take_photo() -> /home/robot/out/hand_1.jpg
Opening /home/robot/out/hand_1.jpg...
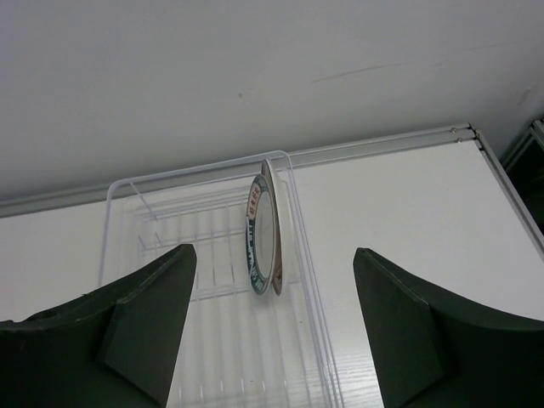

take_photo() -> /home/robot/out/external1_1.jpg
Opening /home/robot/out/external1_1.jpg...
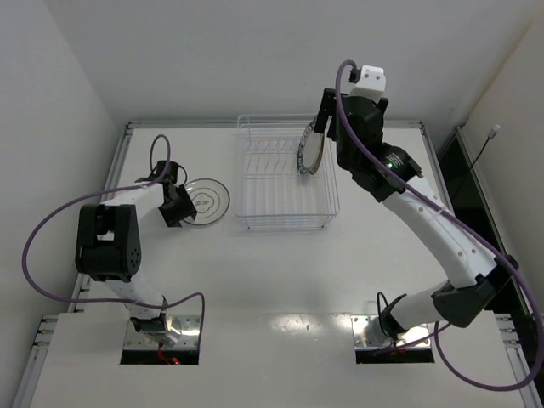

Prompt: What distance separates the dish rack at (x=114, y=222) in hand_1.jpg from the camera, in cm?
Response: 65 cm

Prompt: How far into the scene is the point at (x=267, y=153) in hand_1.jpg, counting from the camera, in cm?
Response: 69 cm

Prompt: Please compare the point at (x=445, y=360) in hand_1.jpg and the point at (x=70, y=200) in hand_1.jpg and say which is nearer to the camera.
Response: the point at (x=445, y=360) in hand_1.jpg

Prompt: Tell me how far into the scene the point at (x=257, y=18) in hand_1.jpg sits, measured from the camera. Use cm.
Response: 48 cm

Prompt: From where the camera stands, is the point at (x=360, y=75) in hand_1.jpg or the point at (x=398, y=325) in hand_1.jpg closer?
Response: the point at (x=398, y=325) in hand_1.jpg

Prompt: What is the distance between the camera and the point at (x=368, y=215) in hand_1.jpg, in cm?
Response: 61 cm

